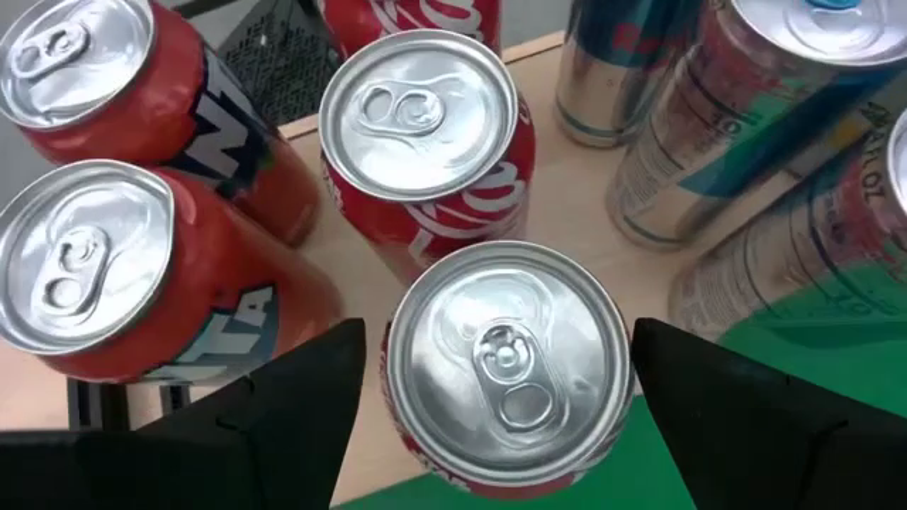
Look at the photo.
Operator: How far must the fingertips go to be at the red Coca-Cola can near (506, 360)? Answer in a sentence.
Robot: That's about 1.6 centimeters.
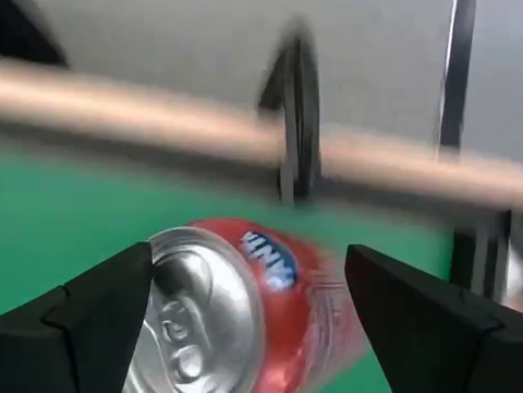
Operator: How far must the fingertips go to be at the red can near (230, 311)? Answer in a sentence.
Robot: That's about 2.5 centimeters.
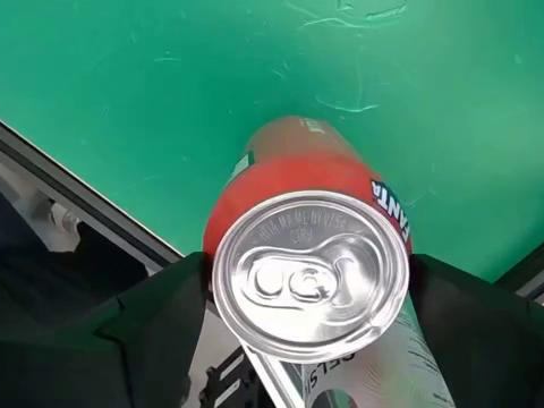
Operator: How far must the fingertips go to be at the smooth orange can near (308, 243)? Answer in a sentence.
Robot: That's about 1.5 centimeters.
